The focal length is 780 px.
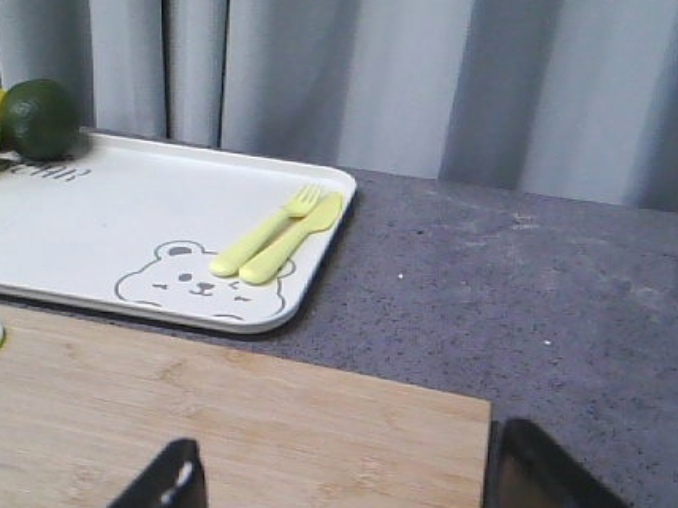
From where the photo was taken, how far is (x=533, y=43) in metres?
0.700

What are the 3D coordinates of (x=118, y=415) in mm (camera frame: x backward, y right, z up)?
(-391, -111, -81)

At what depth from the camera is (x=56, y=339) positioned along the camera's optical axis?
1.458 feet

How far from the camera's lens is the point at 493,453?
402mm

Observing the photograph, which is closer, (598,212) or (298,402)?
(298,402)

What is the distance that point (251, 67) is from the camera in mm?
735

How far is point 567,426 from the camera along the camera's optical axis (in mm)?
429

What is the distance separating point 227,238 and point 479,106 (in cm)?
27.9

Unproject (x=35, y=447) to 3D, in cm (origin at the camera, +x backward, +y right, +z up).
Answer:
(-36.9, -14.3, -9.1)

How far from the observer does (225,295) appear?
20.58 inches

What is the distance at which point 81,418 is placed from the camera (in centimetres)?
38.7

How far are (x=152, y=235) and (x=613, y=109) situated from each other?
41.5 centimetres

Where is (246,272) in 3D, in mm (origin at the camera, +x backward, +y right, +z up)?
(-540, -64, -13)

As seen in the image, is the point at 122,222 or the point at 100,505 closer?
the point at 100,505

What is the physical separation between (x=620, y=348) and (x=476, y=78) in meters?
0.308

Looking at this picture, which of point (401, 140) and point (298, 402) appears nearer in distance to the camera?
point (298, 402)

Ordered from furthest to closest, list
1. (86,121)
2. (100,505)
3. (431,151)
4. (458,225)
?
1. (86,121)
2. (431,151)
3. (458,225)
4. (100,505)

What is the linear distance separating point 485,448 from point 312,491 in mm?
91

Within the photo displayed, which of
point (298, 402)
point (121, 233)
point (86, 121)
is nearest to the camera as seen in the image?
point (298, 402)

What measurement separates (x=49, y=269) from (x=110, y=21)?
0.308m

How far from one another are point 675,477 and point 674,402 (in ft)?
0.215

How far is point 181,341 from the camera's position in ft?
1.478

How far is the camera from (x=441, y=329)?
50.8cm
